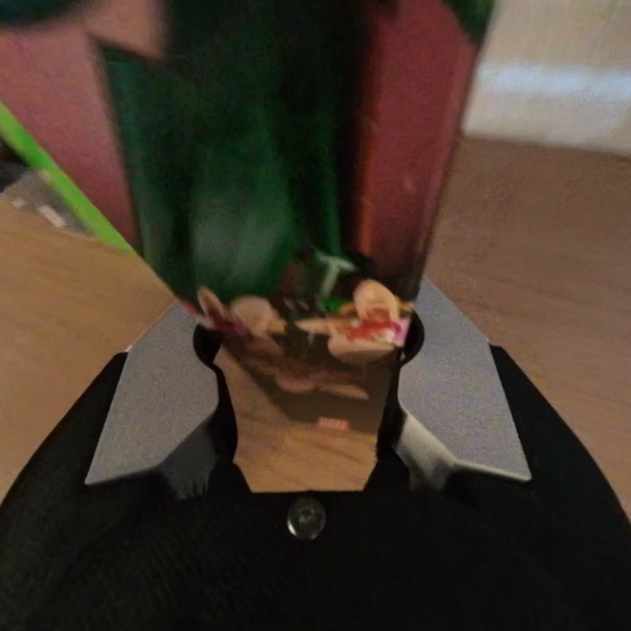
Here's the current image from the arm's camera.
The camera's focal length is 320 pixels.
### Where along the depth axis is the spot at pixel [530, 153], counting from the camera?
[A] 336 millimetres
[B] 166 millimetres
[A] 336 millimetres

### Where along the depth axis is the spot at pixel [616, 403], counting from the camera?
[A] 208 millimetres
[B] 124 millimetres
[A] 208 millimetres

### Where along the depth axis is the spot at pixel [221, 456], counting from the camera?
[A] 33 millimetres
[B] 22 millimetres
[C] 76 millimetres
[D] 50 millimetres
[C] 76 millimetres

### Where along the depth axis is the spot at pixel [459, 189], counting from the camera?
[A] 217 millimetres
[B] 147 millimetres
[C] 319 millimetres
[D] 471 millimetres
[C] 319 millimetres

### Where along the depth axis is the spot at pixel [16, 300], counting from the camera?
[A] 298 millimetres
[B] 155 millimetres
[A] 298 millimetres

### Where along the depth axis is the spot at pixel [23, 384], counting from the camera?
[A] 99 millimetres
[B] 255 millimetres
[C] 408 millimetres
[D] 159 millimetres
[B] 255 millimetres

### Estimate the distance from the camera to the spot at pixel [503, 118].
[A] 566 millimetres
[B] 354 millimetres
[B] 354 millimetres

### How far is it from the spot at pixel [503, 118] over to the spot at pixel [23, 384]?
[A] 1057 millimetres
[B] 4024 millimetres
[C] 2062 millimetres
[D] 541 millimetres
[D] 541 millimetres

